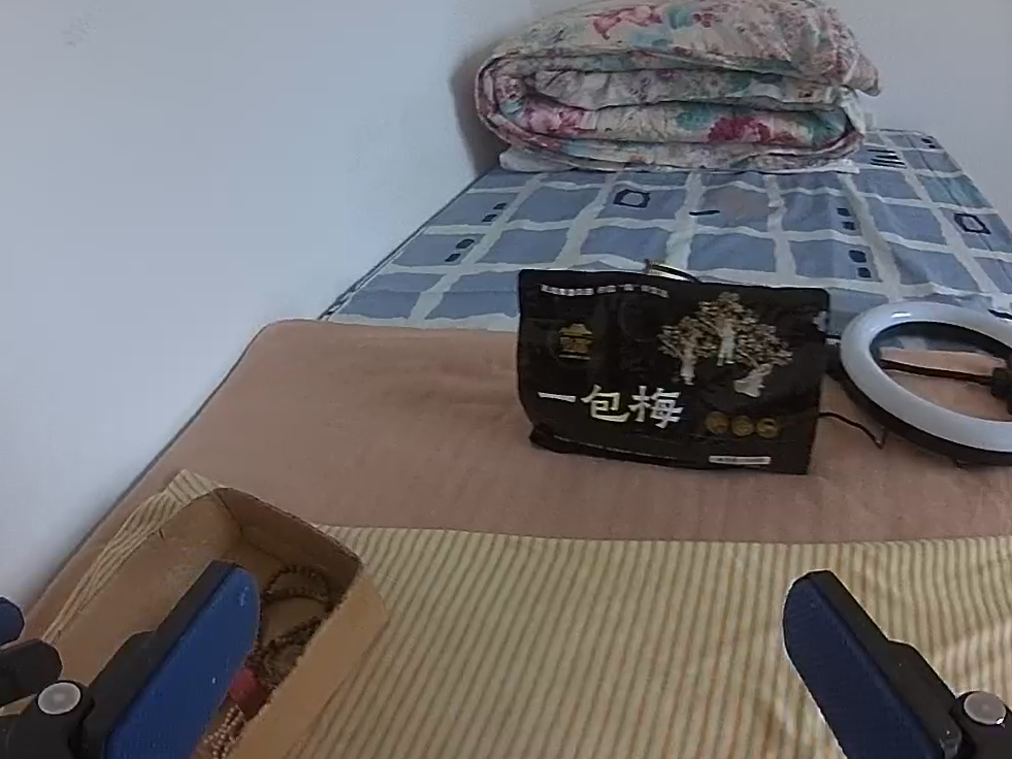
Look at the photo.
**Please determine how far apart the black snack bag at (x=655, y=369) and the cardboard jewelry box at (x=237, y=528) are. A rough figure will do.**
It's about 14 inches.

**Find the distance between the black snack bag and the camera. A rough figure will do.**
Somewhere near 18 inches.

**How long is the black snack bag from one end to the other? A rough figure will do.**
around 9 inches

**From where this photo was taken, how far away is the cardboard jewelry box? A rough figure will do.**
Somewhere near 18 inches.

